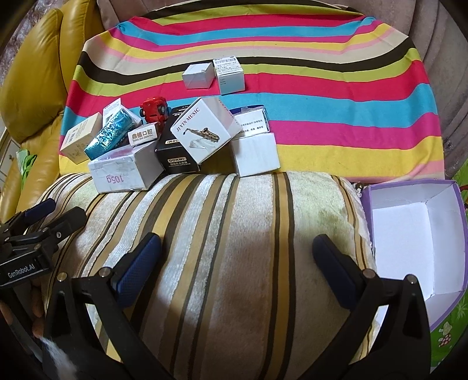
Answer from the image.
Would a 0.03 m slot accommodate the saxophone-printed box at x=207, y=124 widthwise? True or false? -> false
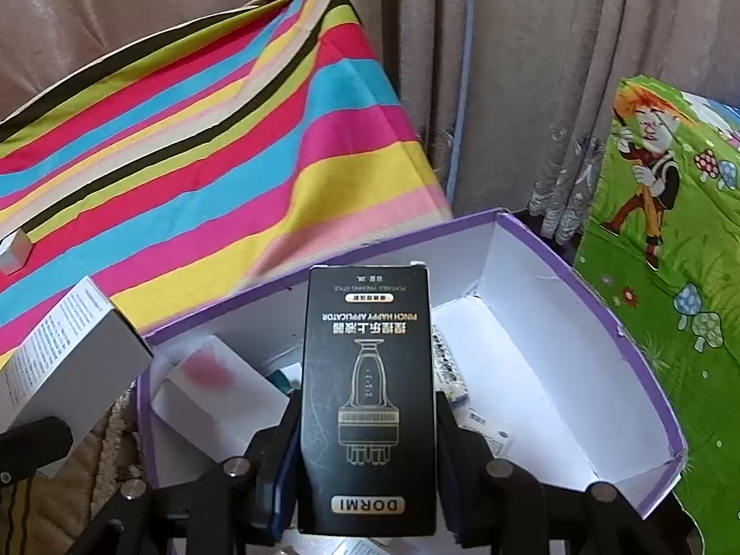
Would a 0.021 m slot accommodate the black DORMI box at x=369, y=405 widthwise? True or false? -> false
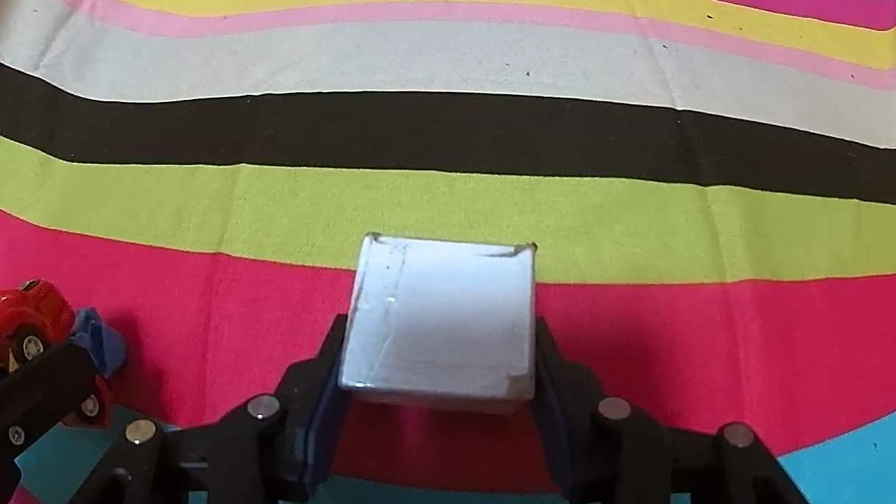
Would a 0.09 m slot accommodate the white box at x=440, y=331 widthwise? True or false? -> true
